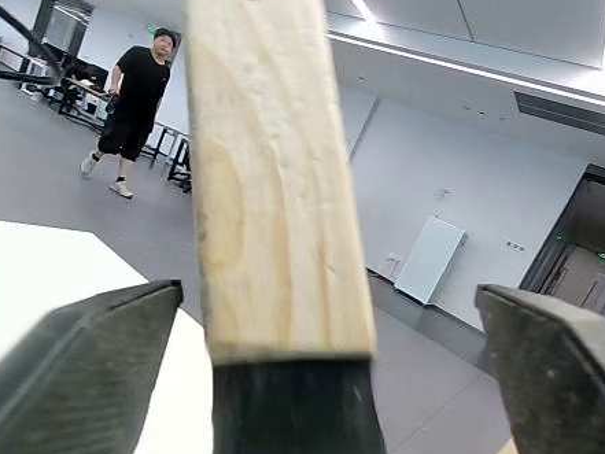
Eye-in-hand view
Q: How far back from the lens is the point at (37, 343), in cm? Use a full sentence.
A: The distance from the camera to the point at (37, 343) is 6.2 cm.
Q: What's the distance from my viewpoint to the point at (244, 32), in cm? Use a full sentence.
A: The point at (244, 32) has a depth from the camera of 10.2 cm.
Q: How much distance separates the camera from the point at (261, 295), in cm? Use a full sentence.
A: The camera sees the point at (261, 295) at a depth of 8.8 cm.
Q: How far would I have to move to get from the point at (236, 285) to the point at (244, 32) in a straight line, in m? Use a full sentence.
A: The actual distance between the point at (236, 285) and the point at (244, 32) is close to 0.059 m.
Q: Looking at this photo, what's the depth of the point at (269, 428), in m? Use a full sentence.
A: The depth of the point at (269, 428) is 0.080 m.
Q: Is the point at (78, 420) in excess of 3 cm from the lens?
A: yes
